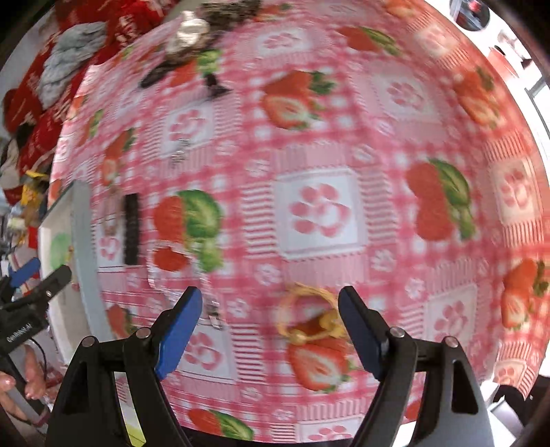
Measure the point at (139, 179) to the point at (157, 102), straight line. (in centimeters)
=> 12.0 centimeters
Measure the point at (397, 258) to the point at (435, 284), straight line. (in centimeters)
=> 5.0 centimeters
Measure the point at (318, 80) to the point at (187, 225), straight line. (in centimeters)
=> 20.7 centimeters
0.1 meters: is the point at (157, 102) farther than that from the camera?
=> yep
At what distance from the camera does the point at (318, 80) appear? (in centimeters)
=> 18.0 centimeters
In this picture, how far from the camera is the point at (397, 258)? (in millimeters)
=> 154 millimeters
